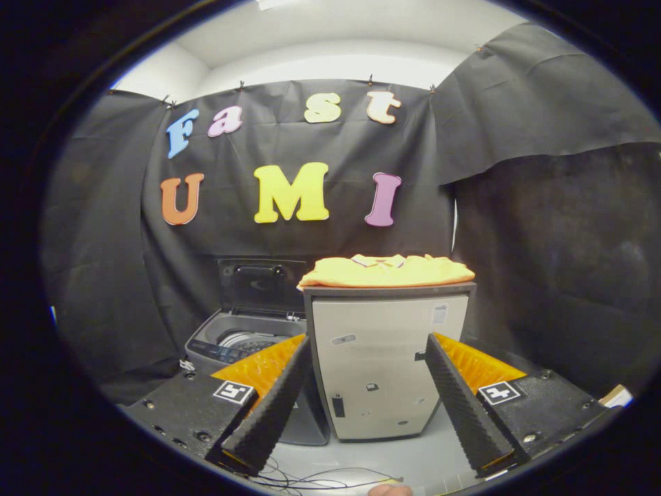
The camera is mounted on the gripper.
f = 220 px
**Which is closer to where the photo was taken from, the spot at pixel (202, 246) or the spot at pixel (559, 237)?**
the spot at pixel (559, 237)

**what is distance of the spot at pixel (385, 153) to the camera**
roughly 99.2 centimeters

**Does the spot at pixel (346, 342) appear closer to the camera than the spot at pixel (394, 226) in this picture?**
yes

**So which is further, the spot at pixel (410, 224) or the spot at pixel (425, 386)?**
the spot at pixel (410, 224)

